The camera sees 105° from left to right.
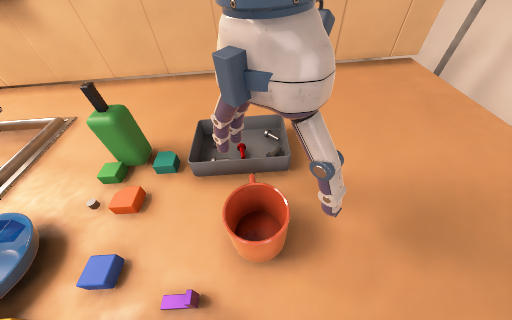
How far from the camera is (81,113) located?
24.02 inches

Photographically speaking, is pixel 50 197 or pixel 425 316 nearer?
pixel 425 316

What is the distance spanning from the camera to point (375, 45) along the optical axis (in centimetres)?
68.2

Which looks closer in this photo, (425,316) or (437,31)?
(425,316)

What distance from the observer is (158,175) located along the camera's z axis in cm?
42.2

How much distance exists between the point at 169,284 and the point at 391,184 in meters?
0.410

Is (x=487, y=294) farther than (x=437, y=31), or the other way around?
(x=437, y=31)

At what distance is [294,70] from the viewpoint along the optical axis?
10.9cm

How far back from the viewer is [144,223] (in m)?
0.349

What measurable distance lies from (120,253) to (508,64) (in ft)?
4.169

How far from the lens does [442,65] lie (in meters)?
0.974

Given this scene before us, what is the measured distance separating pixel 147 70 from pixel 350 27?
70.6 cm

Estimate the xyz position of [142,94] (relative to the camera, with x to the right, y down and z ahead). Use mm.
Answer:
(-383, -221, 669)

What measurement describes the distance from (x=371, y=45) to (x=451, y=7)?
592 millimetres

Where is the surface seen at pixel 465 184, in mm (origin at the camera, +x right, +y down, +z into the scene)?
(384, 45, 363)

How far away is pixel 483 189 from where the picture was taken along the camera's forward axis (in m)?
0.354

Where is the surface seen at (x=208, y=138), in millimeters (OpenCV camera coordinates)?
(-116, -53, 487)

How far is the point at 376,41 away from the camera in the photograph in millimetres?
673

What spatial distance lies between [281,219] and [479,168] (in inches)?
16.05

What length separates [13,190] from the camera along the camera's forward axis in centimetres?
41.8

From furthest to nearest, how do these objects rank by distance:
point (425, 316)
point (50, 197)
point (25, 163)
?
point (25, 163) → point (50, 197) → point (425, 316)

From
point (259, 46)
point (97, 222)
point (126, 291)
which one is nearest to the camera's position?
point (259, 46)

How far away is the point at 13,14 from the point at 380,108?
1086 millimetres
